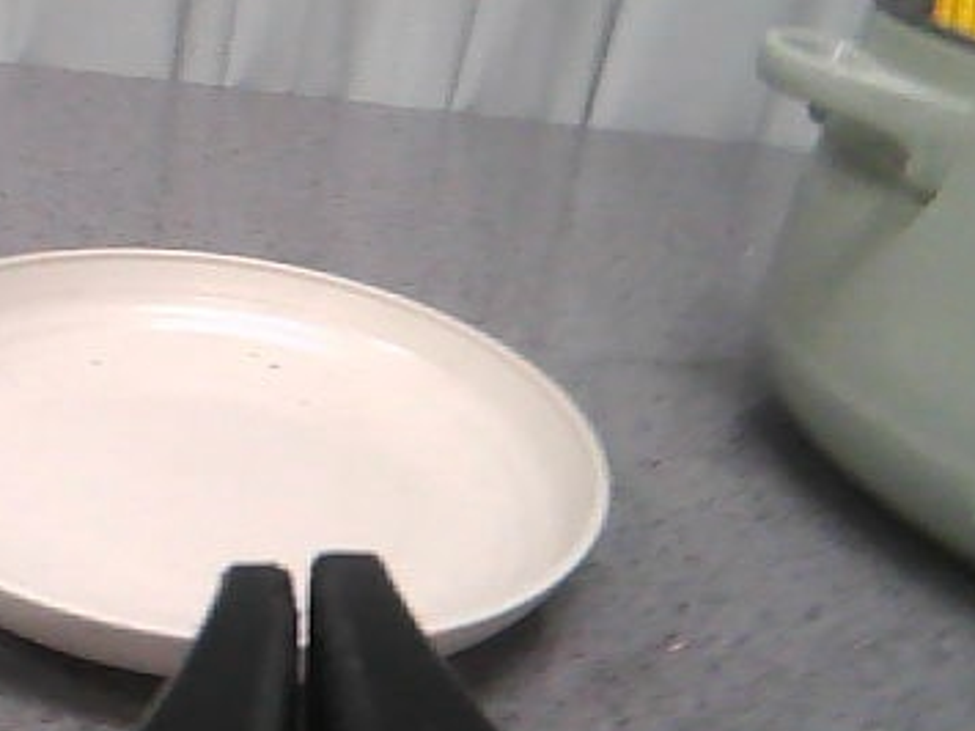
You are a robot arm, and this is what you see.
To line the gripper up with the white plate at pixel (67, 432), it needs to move 53 millimeters to the left.
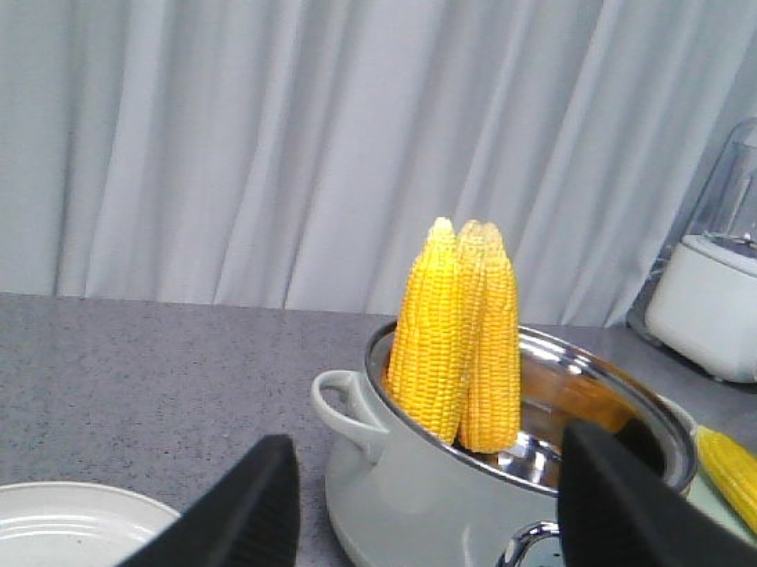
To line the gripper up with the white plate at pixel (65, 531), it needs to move 214 millimeters to the left.
